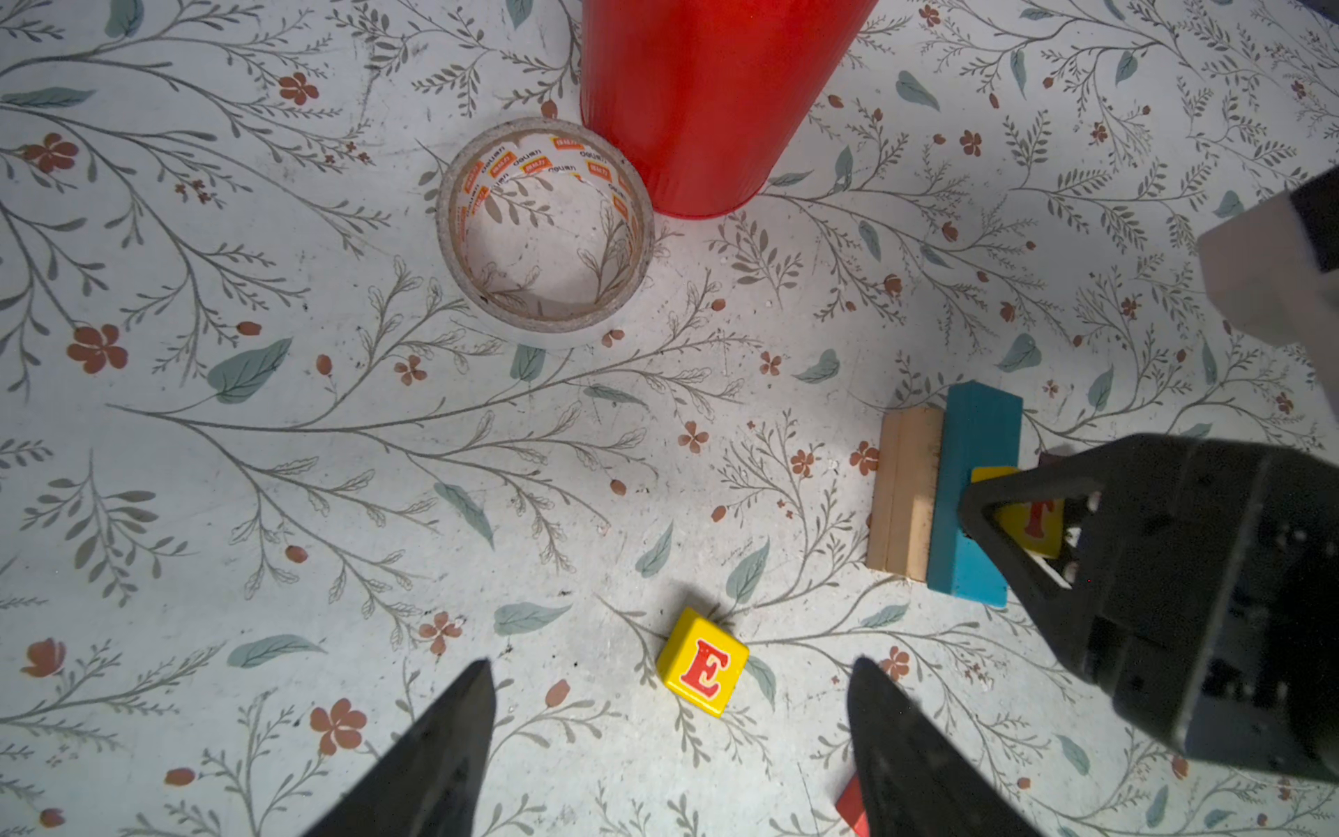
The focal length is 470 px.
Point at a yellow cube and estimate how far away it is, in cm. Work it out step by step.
Pixel: (704, 658)
Edges: (667, 641), (736, 682)
Size in the image = sqrt((736 - 667)**2 + (682 - 641)**2) = 80 px
Real size ~ 3.3 cm
Distance = focal length * real size / size in the image = 470 * 3.3 / 80 = 19.4 cm
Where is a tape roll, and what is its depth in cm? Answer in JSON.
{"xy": [546, 216], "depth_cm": 22.5}
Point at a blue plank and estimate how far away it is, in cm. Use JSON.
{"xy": [983, 416], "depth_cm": 21.3}
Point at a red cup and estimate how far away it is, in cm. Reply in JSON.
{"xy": [704, 77], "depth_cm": 16.1}
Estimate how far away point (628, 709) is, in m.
0.21
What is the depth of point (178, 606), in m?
0.18
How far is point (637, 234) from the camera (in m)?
0.21
